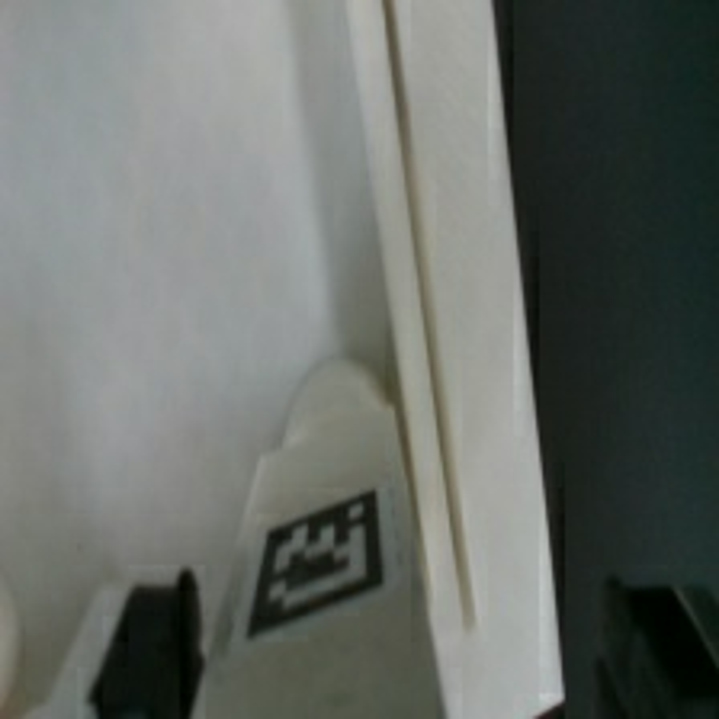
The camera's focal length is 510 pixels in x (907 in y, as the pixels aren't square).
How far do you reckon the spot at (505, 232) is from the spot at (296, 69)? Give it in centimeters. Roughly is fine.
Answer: 6
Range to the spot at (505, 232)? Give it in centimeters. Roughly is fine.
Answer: 12
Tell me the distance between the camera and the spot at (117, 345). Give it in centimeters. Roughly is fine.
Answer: 14
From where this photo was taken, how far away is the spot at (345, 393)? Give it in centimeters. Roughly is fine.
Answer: 13
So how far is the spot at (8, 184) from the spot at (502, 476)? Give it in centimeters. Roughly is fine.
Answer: 13
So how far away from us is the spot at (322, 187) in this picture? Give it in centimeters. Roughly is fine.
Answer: 14
